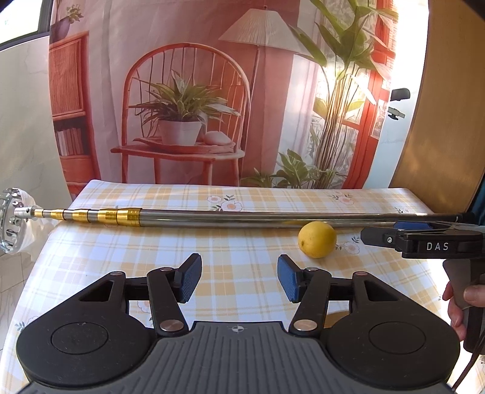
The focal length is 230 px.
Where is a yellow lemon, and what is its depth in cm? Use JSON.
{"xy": [317, 237], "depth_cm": 30.2}
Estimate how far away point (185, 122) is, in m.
0.686
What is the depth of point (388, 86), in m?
0.597
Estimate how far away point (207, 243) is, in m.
0.334
